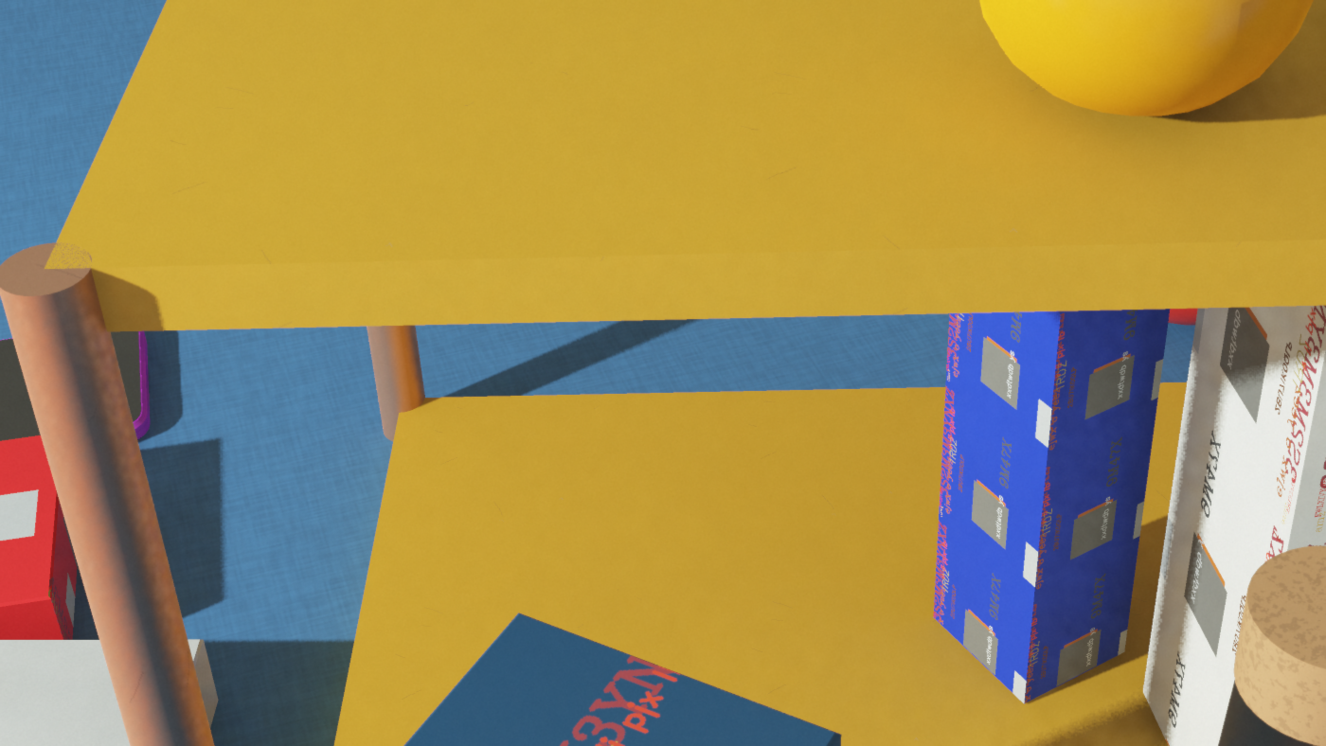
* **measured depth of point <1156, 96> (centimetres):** 37.2
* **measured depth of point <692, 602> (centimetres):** 65.4
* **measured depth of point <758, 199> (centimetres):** 37.5
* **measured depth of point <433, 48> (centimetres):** 42.6
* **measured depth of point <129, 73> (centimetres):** 97.8
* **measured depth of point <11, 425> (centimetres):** 75.1
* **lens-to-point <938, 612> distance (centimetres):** 63.9
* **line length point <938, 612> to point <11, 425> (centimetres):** 34.6
